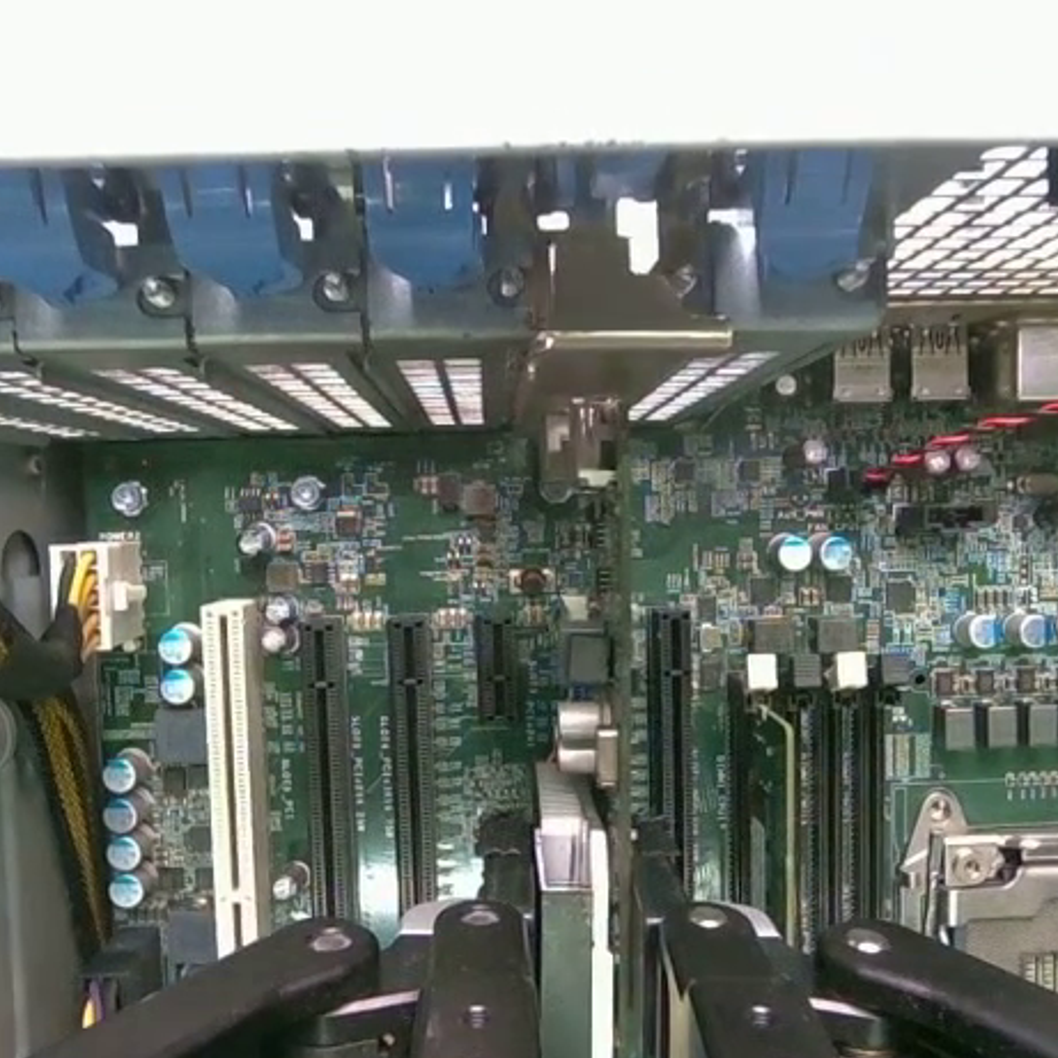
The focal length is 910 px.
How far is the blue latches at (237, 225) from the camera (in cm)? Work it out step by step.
Physical span: about 1.1 cm
Edges: (173, 241), (276, 217)
Span in the image = sqrt((276 - 173)^2 + (241 - 217)^2) = 106 px
Depth = focal length * physical span / span in the image = 910 * 1.1 / 106 = 9.4 cm
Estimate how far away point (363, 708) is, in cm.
21.5
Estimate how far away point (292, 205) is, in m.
0.10
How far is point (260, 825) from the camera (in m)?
0.21
